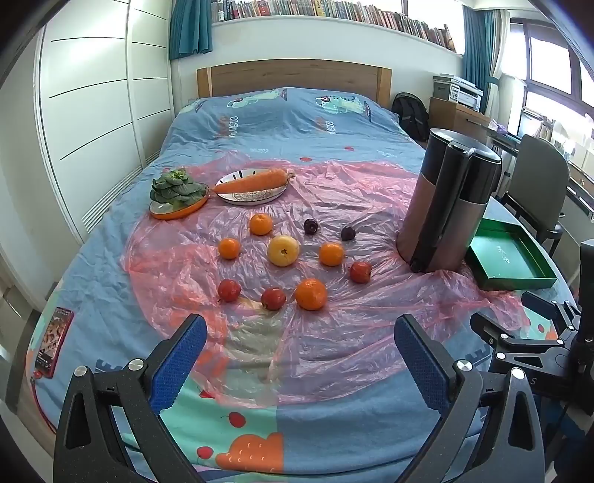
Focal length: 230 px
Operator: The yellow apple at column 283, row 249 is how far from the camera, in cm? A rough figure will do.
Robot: 36 centimeters
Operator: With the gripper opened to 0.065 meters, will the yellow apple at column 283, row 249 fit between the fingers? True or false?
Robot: True
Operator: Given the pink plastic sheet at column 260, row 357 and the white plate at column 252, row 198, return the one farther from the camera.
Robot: The white plate
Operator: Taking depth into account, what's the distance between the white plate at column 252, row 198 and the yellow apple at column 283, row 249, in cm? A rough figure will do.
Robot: 23 centimeters
